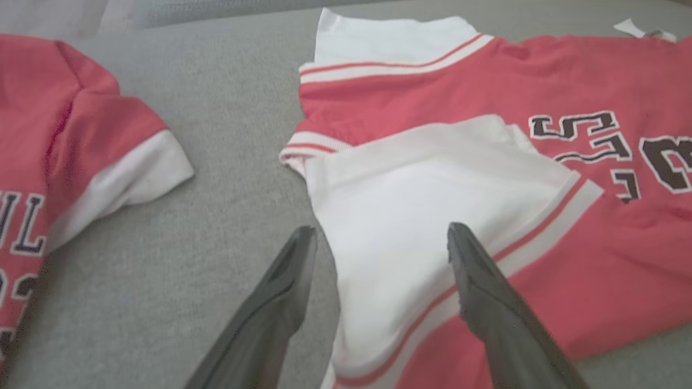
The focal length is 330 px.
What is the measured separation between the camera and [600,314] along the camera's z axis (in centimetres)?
12.4

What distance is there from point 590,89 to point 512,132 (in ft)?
0.327

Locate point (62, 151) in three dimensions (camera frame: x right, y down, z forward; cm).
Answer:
(-12.1, -1.8, 15.2)

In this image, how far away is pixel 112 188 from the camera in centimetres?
16.0

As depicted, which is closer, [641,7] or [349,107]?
[349,107]

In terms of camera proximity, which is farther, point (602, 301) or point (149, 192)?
point (149, 192)

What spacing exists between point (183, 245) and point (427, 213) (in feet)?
0.365

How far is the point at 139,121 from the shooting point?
179mm

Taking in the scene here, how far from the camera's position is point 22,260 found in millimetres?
135

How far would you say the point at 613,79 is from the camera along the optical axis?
0.778 feet

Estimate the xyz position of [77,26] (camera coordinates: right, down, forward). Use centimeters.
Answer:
(-92.6, -58.0, 122.0)

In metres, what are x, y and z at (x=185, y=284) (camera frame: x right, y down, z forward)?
(-0.068, 0.038, 0.147)

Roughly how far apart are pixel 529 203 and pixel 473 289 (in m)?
0.078

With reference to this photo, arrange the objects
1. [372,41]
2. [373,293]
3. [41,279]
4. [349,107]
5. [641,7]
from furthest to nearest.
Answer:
1. [641,7]
2. [372,41]
3. [349,107]
4. [41,279]
5. [373,293]

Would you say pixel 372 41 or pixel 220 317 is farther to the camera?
pixel 372 41

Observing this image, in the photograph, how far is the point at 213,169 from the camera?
7.37 inches

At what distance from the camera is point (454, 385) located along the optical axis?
0.111m

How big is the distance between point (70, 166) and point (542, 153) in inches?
9.33

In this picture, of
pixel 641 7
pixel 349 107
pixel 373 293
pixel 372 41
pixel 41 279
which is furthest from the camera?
pixel 641 7

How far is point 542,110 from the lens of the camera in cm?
21.1

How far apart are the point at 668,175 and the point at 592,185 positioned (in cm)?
8.0

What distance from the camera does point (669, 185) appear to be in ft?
0.570

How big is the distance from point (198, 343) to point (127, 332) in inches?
1.13
